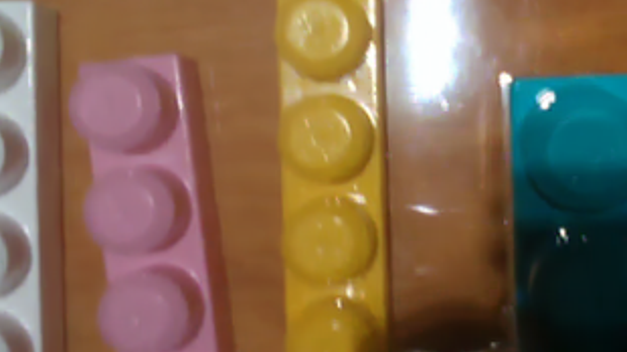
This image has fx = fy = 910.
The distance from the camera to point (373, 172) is 27.9 centimeters.
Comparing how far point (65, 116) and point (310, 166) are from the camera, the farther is point (65, 116).
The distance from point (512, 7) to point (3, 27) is 15.5 centimeters.
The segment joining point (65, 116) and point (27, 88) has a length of 2.0 centimeters.
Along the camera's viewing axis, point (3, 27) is 28.2 centimeters out.
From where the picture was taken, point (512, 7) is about 28.9 centimeters away.
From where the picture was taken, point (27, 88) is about 29.6 centimeters away.
